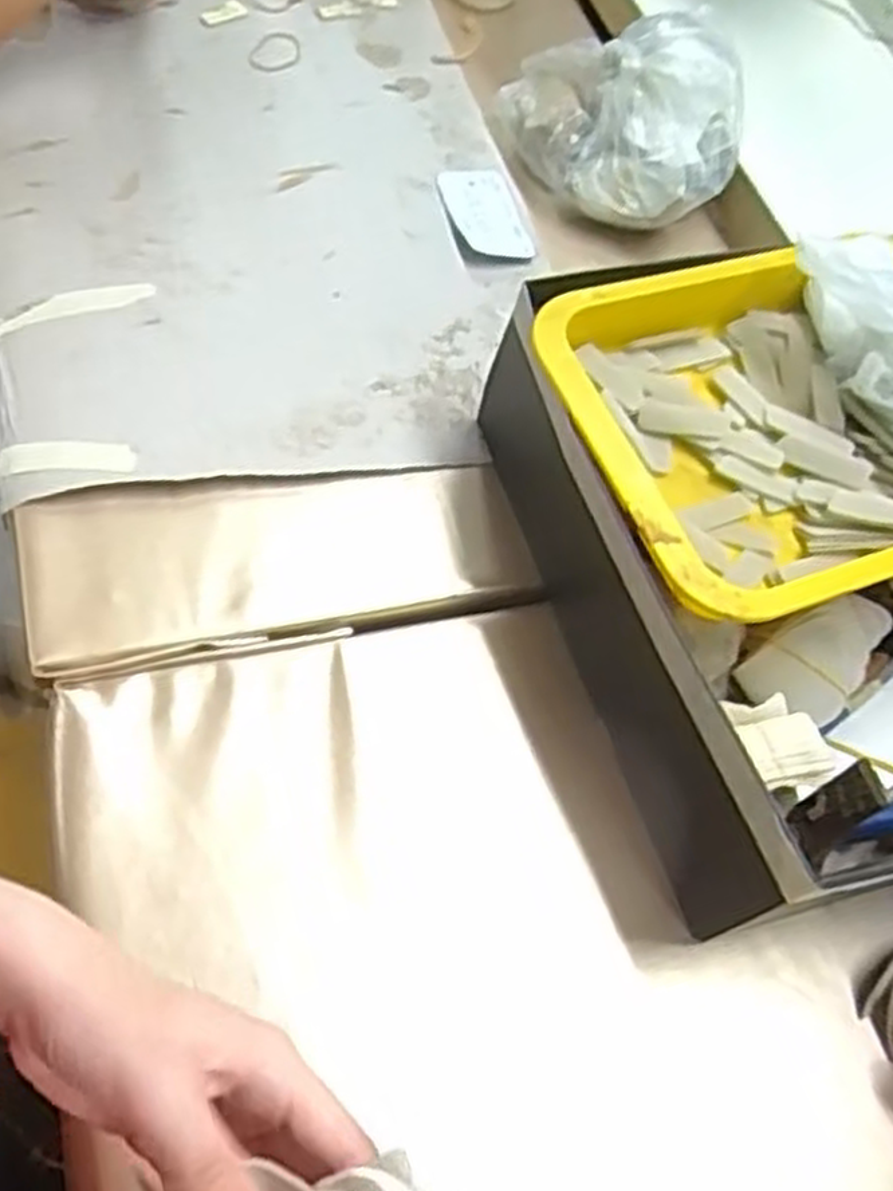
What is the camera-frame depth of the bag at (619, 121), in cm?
72.0
